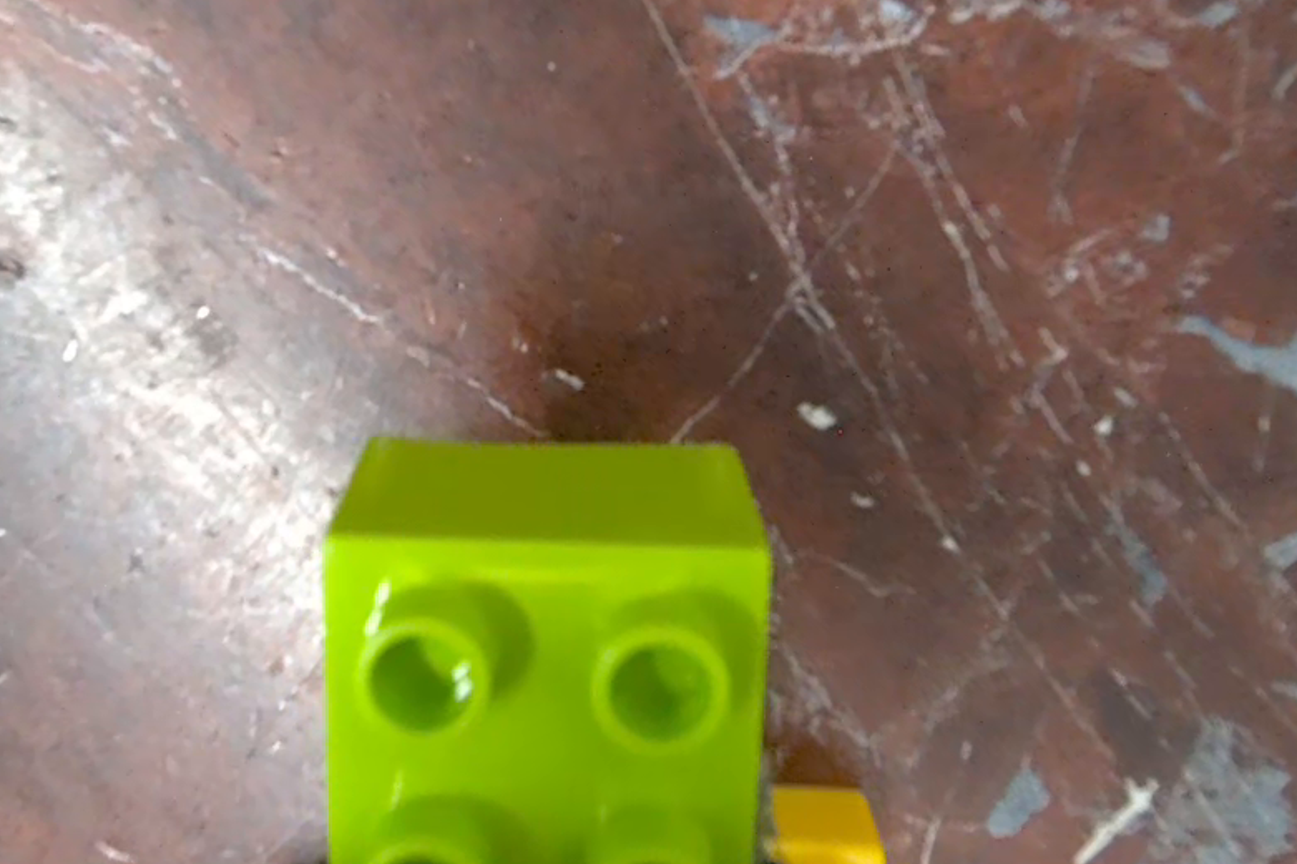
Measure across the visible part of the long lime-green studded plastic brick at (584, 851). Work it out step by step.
Physical size ~ 3.0 cm
Opposite edges: (332, 851), (753, 851)
Size in pixels = 753 - 332 = 421 px
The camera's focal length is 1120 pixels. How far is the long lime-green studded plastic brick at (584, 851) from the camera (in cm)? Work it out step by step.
Distance from the camera = focal length * physical size / size in pixels = 1120 * 3.0 / 421 = 8.0 cm
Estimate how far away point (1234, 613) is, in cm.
12.1
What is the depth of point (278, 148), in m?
0.115
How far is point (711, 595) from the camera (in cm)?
7.8
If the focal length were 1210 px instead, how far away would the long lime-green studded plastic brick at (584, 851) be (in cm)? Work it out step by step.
Distance from the camera = focal length * physical size / size in pixels = 1210 * 3.0 / 421 = 8.6 cm
